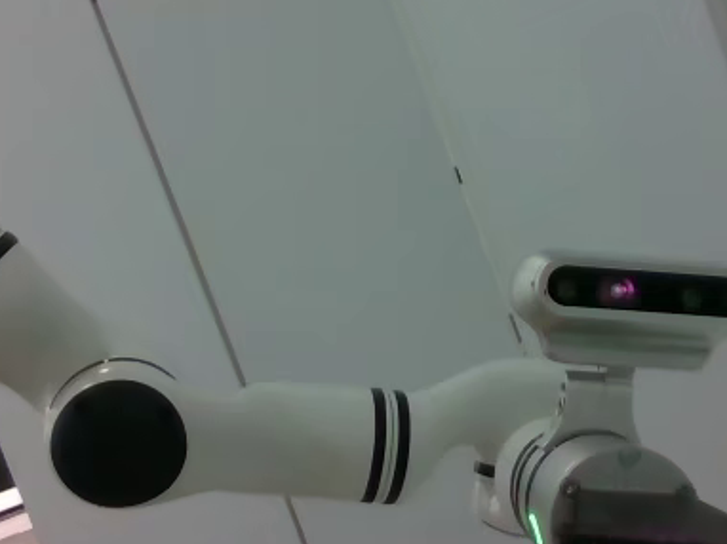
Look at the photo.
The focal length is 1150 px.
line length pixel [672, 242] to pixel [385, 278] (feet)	1.3
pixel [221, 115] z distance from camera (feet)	5.4
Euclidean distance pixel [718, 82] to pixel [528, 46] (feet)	0.8
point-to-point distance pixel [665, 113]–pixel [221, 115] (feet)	2.0
